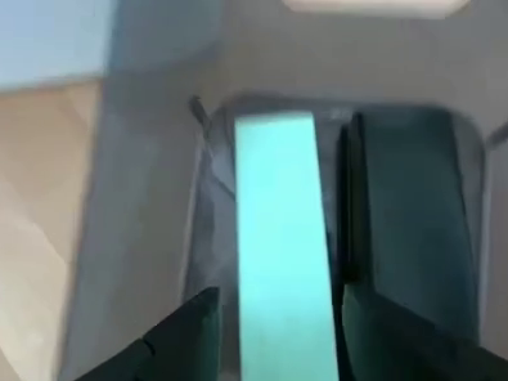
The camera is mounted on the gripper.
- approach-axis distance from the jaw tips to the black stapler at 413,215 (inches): 0.8
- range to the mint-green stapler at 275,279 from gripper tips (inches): 0.6
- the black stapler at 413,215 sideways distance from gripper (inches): right 1.6
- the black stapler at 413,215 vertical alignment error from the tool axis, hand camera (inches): up 0.6
